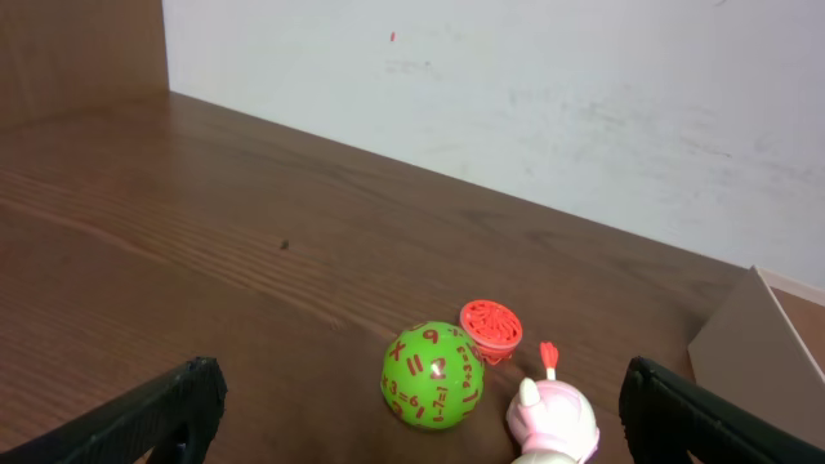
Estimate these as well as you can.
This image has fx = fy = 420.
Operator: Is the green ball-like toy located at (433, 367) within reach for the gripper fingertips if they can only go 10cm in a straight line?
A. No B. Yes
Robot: A
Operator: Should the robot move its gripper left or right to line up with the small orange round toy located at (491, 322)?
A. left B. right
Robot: B
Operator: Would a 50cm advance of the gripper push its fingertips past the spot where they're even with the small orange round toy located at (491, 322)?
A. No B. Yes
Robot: B
